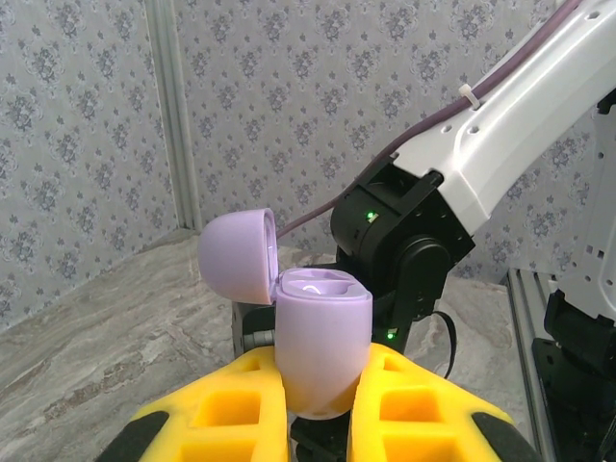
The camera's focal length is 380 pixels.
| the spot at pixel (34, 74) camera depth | 56 centimetres. |
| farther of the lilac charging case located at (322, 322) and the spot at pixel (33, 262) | The spot at pixel (33, 262). |
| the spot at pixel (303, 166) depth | 79 centimetres. |
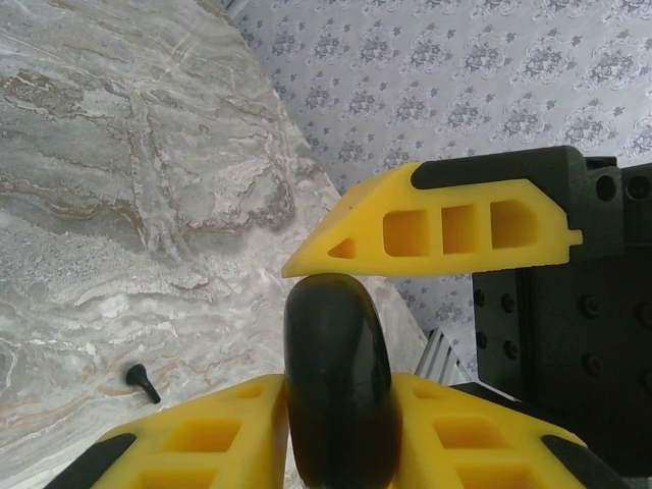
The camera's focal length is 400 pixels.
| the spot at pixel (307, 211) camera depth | 58 centimetres. |
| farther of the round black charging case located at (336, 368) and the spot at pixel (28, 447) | The spot at pixel (28, 447). |
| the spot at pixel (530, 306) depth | 11 centimetres. |
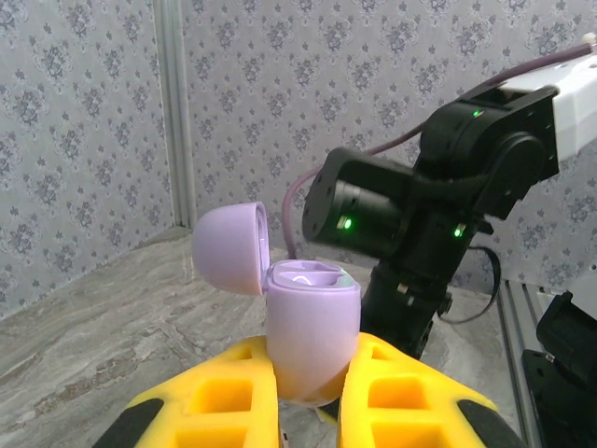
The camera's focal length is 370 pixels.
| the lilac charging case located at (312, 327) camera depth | 7 centimetres. |
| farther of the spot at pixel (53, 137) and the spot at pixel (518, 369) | The spot at pixel (53, 137). |
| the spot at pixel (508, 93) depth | 23 centimetres. |
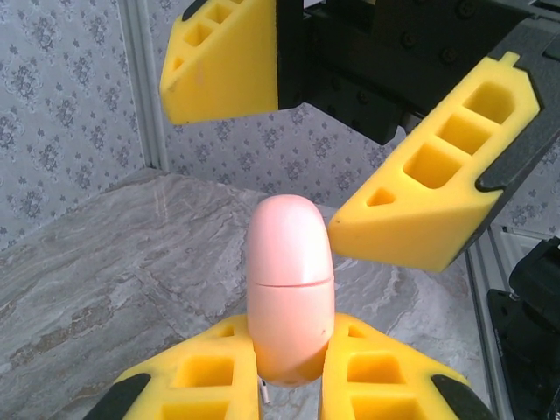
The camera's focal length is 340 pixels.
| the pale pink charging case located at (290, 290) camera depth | 7 centimetres. |
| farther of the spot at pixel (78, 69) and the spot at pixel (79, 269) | The spot at pixel (78, 69). |
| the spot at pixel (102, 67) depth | 67 centimetres. |
